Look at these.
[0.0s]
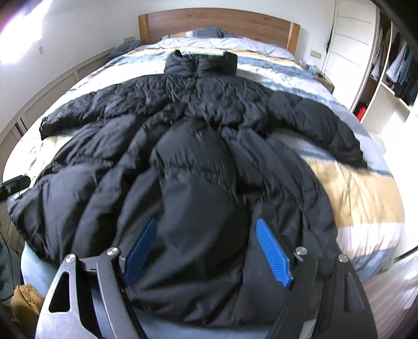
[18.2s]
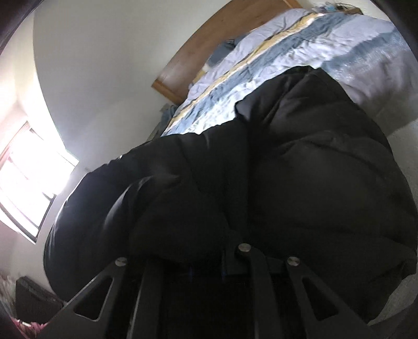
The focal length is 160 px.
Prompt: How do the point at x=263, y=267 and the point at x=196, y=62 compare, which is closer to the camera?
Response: the point at x=263, y=267

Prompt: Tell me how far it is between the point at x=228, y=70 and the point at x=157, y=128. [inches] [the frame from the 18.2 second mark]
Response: 52.5 in

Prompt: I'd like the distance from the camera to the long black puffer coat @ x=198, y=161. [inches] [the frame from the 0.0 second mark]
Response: 8.4 in

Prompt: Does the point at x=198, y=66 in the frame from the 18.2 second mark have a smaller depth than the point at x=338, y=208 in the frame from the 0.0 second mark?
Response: no

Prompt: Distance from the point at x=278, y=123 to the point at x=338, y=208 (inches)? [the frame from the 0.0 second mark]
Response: 9.5 in

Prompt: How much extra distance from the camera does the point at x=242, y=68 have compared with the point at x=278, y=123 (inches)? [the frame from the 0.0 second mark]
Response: 14.5 in

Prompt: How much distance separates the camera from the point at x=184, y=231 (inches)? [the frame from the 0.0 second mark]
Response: 6.2 in

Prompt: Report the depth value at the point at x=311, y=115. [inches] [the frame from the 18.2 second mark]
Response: 4.4 in

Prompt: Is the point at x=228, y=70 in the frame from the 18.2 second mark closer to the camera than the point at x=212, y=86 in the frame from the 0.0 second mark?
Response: no

